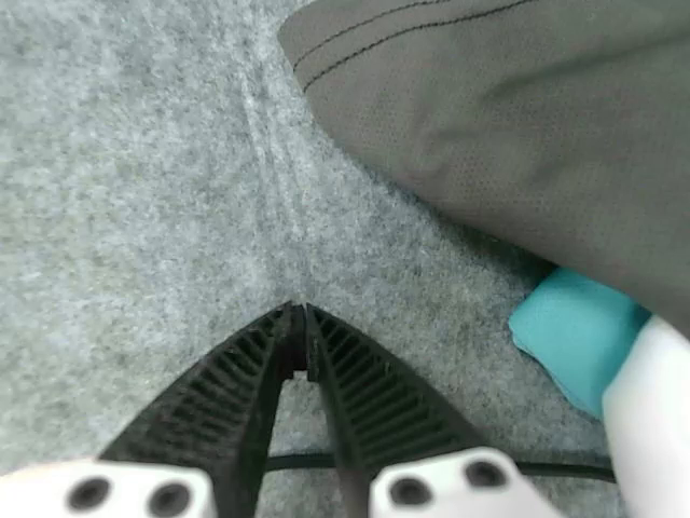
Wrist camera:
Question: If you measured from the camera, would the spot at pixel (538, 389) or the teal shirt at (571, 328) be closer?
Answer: The teal shirt at (571, 328)

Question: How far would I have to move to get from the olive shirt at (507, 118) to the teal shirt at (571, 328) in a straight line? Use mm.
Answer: 66 millimetres

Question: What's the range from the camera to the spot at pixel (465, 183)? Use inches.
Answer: 5.8 inches

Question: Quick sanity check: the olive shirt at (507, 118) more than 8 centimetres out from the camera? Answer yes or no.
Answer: Yes

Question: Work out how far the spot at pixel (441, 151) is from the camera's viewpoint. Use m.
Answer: 0.148 metres

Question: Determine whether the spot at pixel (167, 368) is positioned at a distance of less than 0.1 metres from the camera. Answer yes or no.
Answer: No

